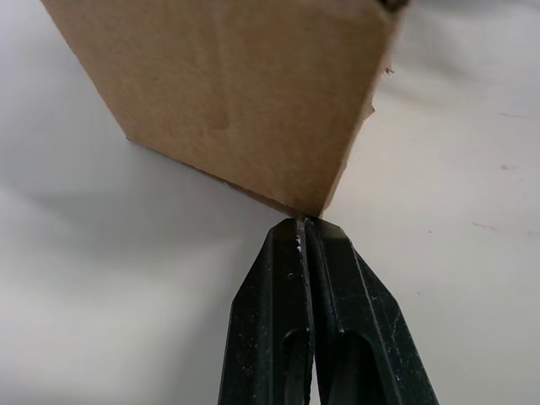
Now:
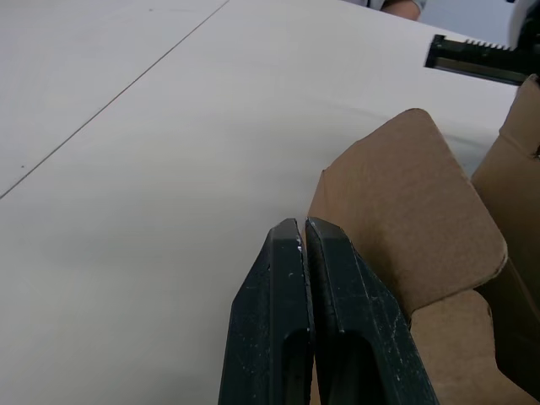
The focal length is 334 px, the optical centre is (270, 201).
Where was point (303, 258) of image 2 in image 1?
on the gripper
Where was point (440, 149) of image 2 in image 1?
out of view
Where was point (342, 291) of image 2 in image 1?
on the gripper
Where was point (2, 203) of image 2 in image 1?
out of view
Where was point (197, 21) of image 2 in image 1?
out of view
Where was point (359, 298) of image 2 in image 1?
on the gripper
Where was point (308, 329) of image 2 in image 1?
on the gripper
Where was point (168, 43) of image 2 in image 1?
out of view
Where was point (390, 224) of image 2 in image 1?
moved
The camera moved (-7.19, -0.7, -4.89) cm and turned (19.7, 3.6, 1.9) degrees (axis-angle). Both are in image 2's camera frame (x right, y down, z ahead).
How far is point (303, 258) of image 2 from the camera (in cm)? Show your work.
In image 1: it moves with the camera, so can't triangulate
Depth by eye ≈ 7.4 cm
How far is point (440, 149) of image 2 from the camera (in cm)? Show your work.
In image 1: out of view, so can't triangulate
Depth by eye ≈ 8.9 cm
